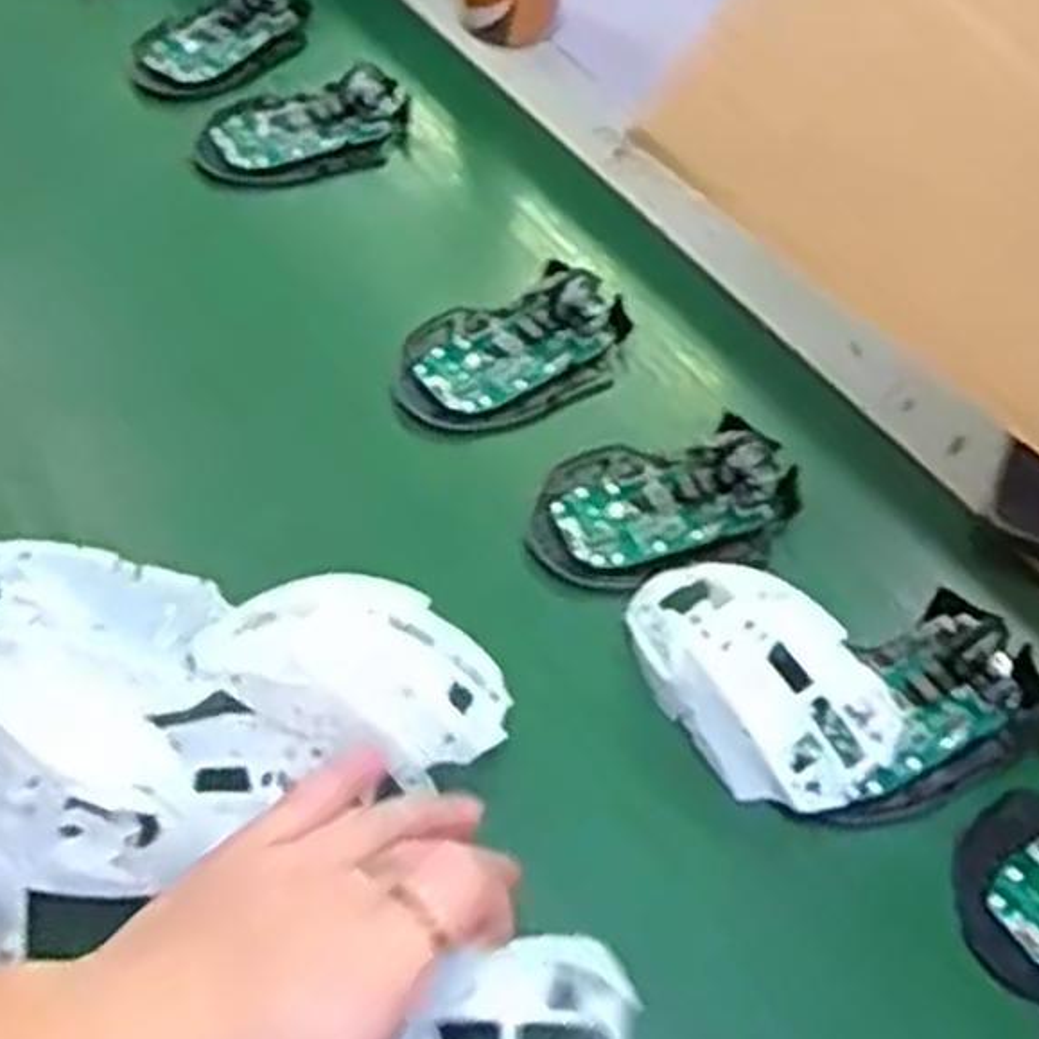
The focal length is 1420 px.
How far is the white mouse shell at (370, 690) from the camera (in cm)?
50.9
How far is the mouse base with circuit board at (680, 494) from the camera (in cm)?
60.2
